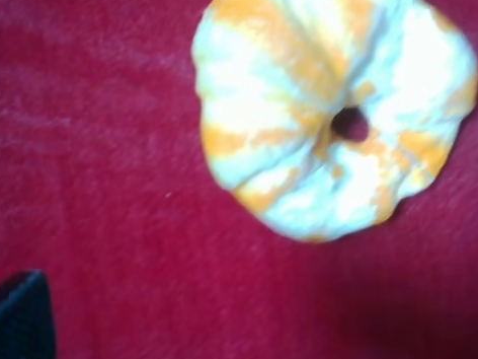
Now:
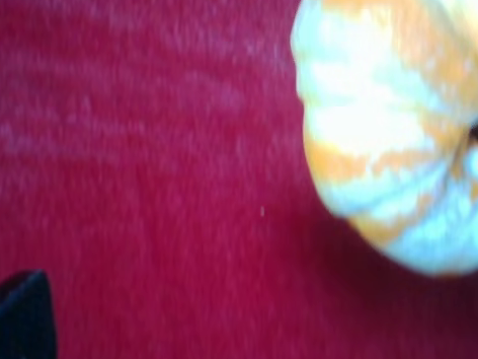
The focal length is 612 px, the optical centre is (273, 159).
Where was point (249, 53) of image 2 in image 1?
[162, 64]
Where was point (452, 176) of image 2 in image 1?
[317, 158]
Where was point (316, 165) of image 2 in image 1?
[210, 145]
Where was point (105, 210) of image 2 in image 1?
[30, 194]
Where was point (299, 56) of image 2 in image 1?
[198, 59]
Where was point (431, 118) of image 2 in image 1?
[296, 105]
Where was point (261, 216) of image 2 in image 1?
[167, 199]
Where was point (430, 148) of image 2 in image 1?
[296, 129]
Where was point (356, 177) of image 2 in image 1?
[240, 152]
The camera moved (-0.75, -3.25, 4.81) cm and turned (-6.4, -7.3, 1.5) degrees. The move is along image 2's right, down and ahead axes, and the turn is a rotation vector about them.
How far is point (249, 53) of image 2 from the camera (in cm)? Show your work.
In image 1: (162, 64)
Lens distortion: small
With the camera's turn undone = (162, 64) rotated by (6.4, 7.3, -1.5) degrees = (236, -4)
Parallax in y = -4 - 53 = -57 px
Pixels from centre = -4 - 159 = -163 px
Depth = (focal length · move down - pixels from centre · move ahead) / parallax = (612 · (-3.25) - (-163) · 4.81) / (-57) = (-1989 - (-784.03)) / (-57) = -1204.97 / (-57) = 21.1 cm
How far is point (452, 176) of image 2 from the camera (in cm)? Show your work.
In image 1: (317, 158)
Lens distortion: small
With the camera's turn undone = (317, 158) rotated by (6.4, 7.3, -1.5) degrees = (396, 86)
Parallax in y = 86 - 176 = -90 px
Pixels from centre = 86 - 159 = -73 px
Depth = (focal length · move down - pixels from centre · move ahead) / parallax = (612 · (-3.25) - (-73) · 4.81) / (-90) = (-1989 - (-351.13)) / (-90) = -1637.87 / (-90) = 18.2 cm
